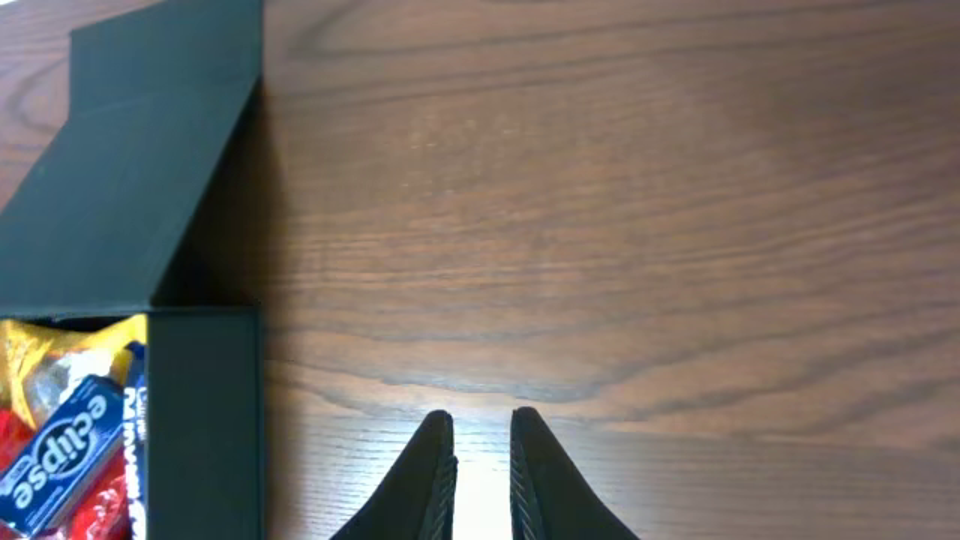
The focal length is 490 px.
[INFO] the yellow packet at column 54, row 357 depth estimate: 30.7cm
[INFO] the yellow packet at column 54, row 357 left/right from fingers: 26.9cm left
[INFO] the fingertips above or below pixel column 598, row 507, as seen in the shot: above
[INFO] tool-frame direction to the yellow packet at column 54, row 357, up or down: down
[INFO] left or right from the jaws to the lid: left
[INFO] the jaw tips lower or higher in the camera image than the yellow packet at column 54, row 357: lower
